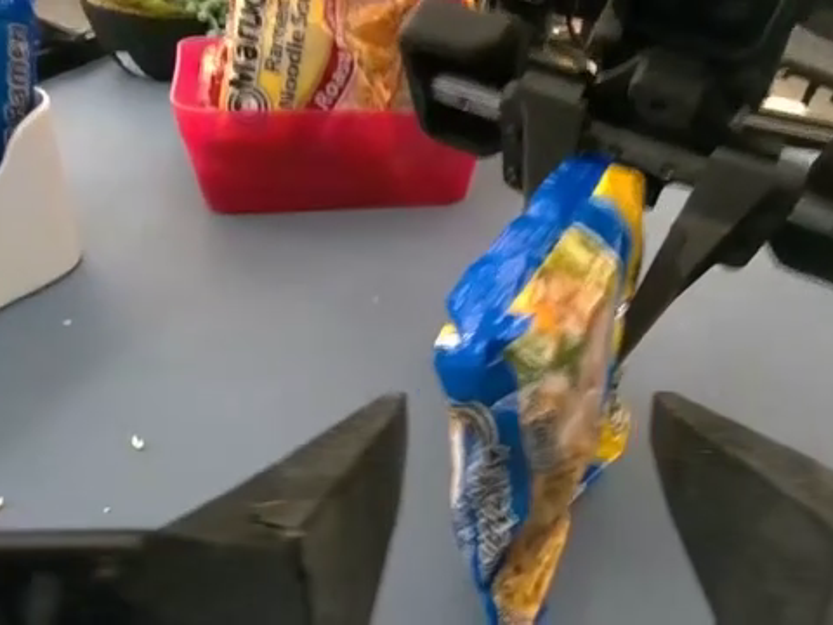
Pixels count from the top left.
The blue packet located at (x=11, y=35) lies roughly 10 in from the fingertips.
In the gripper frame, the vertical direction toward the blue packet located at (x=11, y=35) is up.
